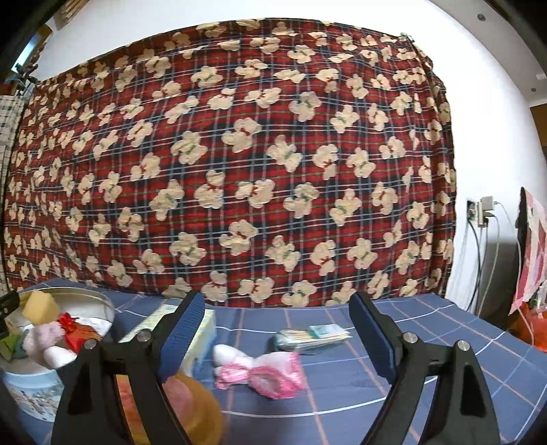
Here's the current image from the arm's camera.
| distant one of point (389, 344), point (191, 73) | Point (191, 73). |
| depth reading for point (137, 239) | 0.388 m. |
| point (196, 89) z-depth | 0.383 m. |
| distance from camera to point (336, 178) | 0.439 m. |
| distance between point (336, 178) and point (196, 89) | 0.392 m. |
